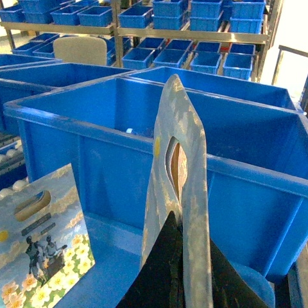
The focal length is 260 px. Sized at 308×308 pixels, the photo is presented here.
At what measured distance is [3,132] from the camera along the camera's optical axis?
2.643ft

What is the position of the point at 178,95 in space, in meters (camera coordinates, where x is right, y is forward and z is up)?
(0.011, 0.121, 0.028)

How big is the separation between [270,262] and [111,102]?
1.704 feet

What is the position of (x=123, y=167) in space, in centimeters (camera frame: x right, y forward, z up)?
(-4.1, 34.7, -1.8)

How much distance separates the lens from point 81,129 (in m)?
0.35

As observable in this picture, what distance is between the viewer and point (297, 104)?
26.34 inches

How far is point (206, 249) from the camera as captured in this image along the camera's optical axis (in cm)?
6.7

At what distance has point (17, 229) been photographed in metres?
0.26

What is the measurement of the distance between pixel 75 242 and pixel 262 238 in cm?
24.0

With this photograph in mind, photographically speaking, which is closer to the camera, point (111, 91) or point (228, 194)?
point (228, 194)

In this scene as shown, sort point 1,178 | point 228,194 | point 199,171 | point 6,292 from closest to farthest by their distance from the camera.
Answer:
point 199,171
point 6,292
point 228,194
point 1,178

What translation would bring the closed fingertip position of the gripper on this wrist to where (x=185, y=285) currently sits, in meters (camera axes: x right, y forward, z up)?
(-0.002, -0.034, -0.010)

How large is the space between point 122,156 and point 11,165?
0.43m

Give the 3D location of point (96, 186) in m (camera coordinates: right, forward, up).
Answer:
(-0.085, 0.381, -0.048)

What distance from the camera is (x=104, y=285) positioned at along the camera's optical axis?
33.9 centimetres

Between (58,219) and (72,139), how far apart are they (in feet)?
0.38

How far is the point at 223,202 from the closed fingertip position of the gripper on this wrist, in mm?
230

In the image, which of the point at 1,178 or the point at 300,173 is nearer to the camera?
the point at 300,173

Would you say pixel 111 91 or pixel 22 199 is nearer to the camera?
pixel 22 199

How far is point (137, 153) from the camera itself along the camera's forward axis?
0.33 meters

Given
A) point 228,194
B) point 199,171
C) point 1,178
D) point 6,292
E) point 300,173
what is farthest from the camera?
point 1,178

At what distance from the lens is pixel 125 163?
34.3cm

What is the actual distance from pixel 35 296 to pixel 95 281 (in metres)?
0.08

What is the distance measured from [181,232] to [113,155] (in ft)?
0.90

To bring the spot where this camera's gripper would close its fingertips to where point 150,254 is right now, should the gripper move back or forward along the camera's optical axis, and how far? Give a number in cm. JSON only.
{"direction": "back", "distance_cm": 2.9}

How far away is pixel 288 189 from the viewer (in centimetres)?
27.9

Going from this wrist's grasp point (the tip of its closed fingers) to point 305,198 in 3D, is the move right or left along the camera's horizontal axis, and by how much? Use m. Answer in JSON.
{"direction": "right", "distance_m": 0.160}
